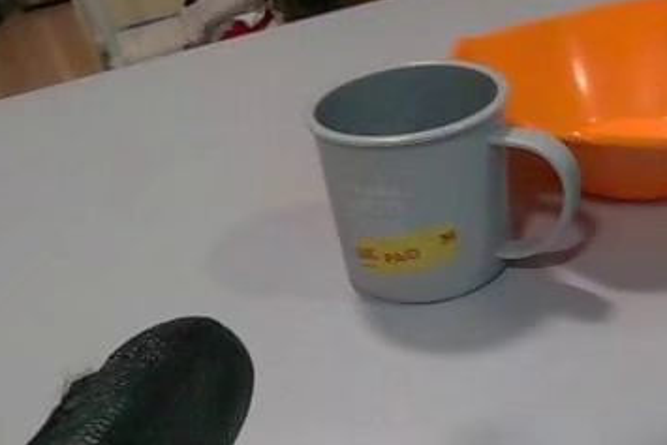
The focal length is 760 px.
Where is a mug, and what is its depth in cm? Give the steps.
Location: (412, 138)
Opposite edges: (332, 206), (563, 145)
Apparent span = √((563 − 332)² + (206 − 145)²) = 239 px
Actual span ≈ 9.2 cm
Depth = focal length × actual span ÷ apparent span = 760 × 9.2 ÷ 239 = 29.3 cm
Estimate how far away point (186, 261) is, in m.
0.372
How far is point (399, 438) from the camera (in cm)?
26.7
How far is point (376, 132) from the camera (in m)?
0.335
